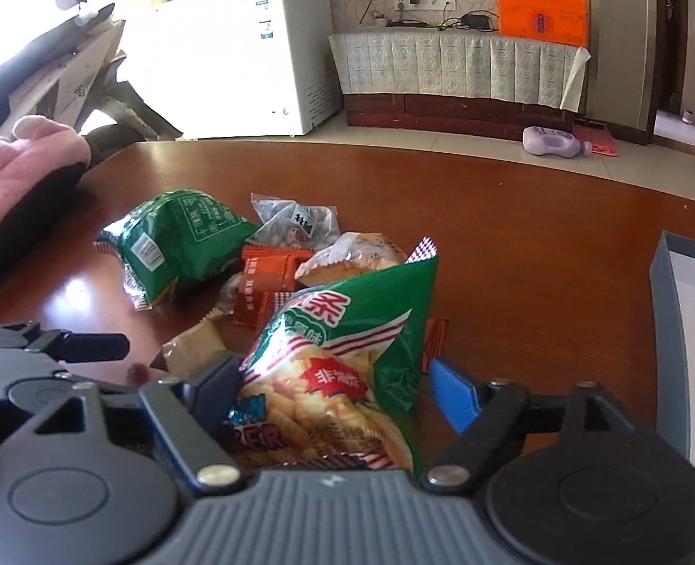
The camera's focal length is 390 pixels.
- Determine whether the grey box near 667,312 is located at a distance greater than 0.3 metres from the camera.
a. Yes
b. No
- b
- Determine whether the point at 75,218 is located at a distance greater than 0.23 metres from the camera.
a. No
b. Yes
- b
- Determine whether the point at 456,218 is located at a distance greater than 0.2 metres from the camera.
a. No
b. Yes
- b
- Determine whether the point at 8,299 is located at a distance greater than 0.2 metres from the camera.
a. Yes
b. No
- a
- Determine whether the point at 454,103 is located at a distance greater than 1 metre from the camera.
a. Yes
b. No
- a
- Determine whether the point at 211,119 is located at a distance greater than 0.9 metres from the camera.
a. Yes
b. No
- a
